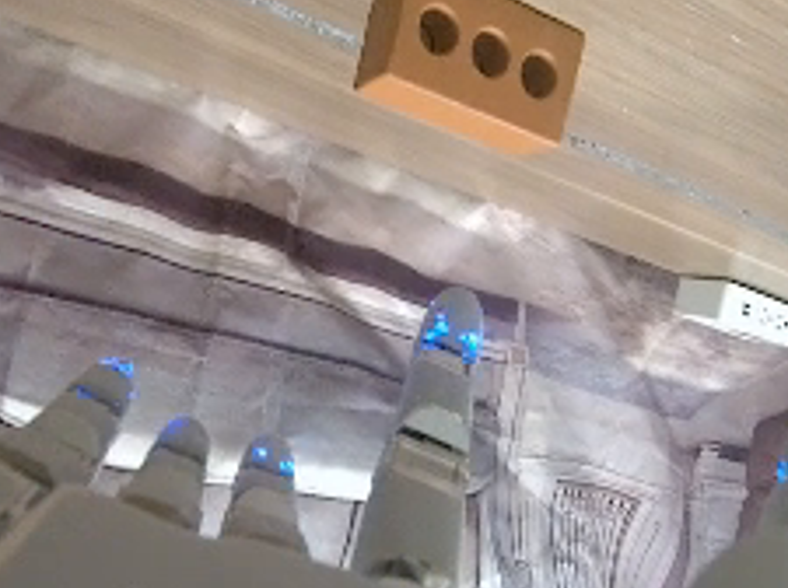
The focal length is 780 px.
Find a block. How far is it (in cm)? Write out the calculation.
Location: (467, 43)
Edge pixels: (368, 16), (573, 98)
Size in the image = √((573 − 368)² + (98 − 16)²) = 221 px
Real size ≈ 10.6 cm
Distance from the camera = focal length × real size / size in the image = 780 × 10.6 / 221 = 37.4 cm
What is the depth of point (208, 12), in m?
0.486
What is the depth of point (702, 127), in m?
0.462
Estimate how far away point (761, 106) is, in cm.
40.9
